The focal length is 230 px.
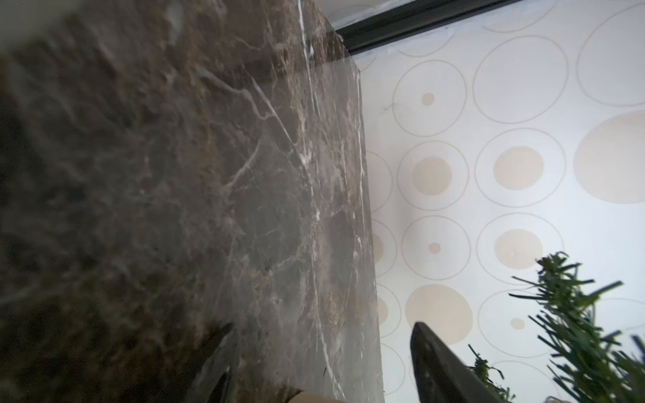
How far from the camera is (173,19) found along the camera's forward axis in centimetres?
8.1

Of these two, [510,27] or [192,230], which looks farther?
[510,27]

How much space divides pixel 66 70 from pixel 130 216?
0.116 ft

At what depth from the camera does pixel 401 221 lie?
400 mm

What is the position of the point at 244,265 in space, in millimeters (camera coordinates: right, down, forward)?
(-36, 28, 107)

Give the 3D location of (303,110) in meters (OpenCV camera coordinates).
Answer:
(-0.014, -0.062, 0.170)

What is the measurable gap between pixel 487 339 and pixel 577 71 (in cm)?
37.8

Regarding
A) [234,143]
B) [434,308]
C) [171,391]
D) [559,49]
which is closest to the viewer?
[171,391]

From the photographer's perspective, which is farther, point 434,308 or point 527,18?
point 434,308

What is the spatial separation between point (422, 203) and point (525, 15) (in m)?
0.265

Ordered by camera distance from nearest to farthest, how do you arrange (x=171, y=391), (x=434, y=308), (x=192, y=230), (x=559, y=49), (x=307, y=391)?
(x=171, y=391)
(x=192, y=230)
(x=307, y=391)
(x=559, y=49)
(x=434, y=308)

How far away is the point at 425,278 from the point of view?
0.399 meters

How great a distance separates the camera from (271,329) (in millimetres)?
124

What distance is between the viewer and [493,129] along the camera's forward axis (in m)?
0.336

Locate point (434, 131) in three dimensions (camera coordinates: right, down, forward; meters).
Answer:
(0.175, -0.103, 0.364)

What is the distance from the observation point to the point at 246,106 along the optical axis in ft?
0.372

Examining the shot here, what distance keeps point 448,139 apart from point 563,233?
7.68 inches

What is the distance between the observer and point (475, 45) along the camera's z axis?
0.330m

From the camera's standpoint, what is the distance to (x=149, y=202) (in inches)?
2.81

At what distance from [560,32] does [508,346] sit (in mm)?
422

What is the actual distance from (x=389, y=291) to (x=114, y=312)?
423 millimetres

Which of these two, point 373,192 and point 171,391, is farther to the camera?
point 373,192

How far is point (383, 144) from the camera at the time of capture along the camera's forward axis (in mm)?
394
